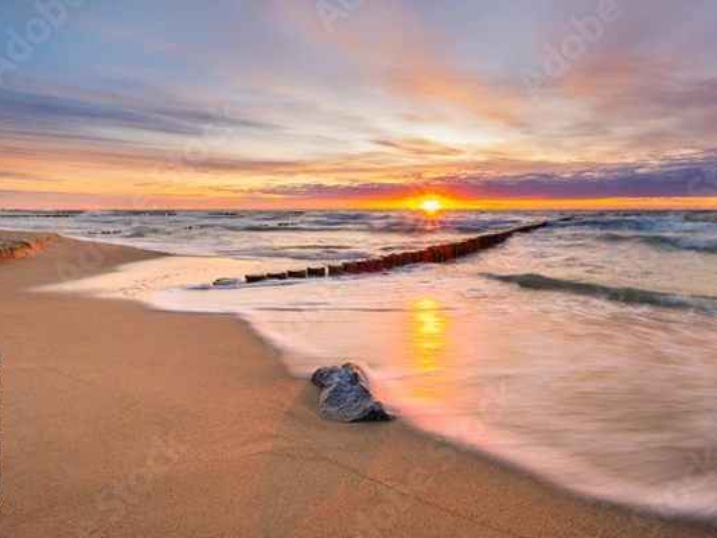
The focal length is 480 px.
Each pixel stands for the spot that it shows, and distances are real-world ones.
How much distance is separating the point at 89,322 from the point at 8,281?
483 cm

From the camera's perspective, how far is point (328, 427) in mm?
3329

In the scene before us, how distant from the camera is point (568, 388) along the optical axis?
174 inches

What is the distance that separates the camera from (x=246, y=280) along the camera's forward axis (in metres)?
10.8

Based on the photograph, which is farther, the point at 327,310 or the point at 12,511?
the point at 327,310

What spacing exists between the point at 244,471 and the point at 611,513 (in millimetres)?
1979

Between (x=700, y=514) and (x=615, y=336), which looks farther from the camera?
(x=615, y=336)

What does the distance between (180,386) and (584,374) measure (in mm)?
3837

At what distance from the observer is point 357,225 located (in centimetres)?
5470

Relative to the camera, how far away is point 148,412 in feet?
11.5

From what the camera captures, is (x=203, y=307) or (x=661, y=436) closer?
(x=661, y=436)

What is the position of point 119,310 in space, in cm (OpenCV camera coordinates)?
(-356, 61, 734)

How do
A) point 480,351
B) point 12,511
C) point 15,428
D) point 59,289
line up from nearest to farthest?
point 12,511
point 15,428
point 480,351
point 59,289

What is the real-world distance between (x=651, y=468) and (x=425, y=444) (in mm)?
1401

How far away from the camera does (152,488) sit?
256cm

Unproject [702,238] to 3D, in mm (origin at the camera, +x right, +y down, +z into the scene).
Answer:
(20149, -1763, 27650)

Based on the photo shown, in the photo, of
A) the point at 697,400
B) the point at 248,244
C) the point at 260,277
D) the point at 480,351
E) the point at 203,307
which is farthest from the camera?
the point at 248,244

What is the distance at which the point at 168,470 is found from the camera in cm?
274

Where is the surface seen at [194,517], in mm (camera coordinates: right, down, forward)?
(-780, 1183, 2337)

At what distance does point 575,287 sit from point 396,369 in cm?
779

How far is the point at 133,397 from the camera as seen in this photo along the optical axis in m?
3.76

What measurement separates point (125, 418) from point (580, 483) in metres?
2.96

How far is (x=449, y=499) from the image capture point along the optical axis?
2.52m
